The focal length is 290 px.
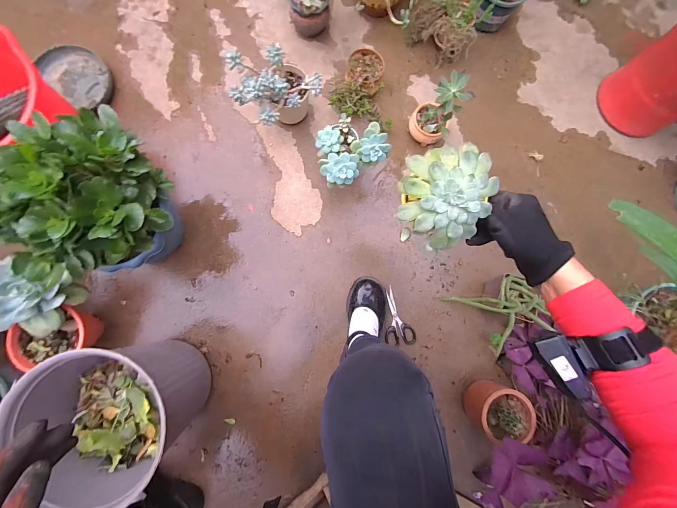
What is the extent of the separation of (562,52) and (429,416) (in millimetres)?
1131

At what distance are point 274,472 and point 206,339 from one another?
0.363m

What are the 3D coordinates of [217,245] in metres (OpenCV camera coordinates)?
(-0.317, -0.023, 0.765)

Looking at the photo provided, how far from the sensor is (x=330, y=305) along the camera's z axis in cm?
76.3

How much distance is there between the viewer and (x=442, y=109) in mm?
657

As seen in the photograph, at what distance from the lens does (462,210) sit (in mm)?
339

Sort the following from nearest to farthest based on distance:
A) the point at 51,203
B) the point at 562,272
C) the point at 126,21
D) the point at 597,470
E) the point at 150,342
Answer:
the point at 562,272 < the point at 51,203 < the point at 597,470 < the point at 150,342 < the point at 126,21

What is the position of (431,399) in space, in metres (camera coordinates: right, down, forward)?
(0.091, 0.142, 0.286)

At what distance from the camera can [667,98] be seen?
706 mm

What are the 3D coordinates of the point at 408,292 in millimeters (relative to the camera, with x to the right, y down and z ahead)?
(185, 102, 774)

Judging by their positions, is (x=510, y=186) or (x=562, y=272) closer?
(x=562, y=272)

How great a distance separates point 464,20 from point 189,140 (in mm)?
806

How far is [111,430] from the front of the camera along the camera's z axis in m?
0.537

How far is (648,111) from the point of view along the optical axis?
2.473 feet

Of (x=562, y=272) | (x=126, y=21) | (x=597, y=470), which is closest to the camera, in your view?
(x=562, y=272)

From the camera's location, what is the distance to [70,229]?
1.458 ft

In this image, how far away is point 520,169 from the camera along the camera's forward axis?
82.8 centimetres

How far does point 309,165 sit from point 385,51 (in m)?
0.417

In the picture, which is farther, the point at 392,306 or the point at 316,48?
the point at 316,48

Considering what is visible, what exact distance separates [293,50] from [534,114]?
2.352 feet

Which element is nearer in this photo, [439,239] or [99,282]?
[439,239]

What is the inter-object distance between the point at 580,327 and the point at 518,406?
0.452 m

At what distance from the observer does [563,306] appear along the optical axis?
327mm
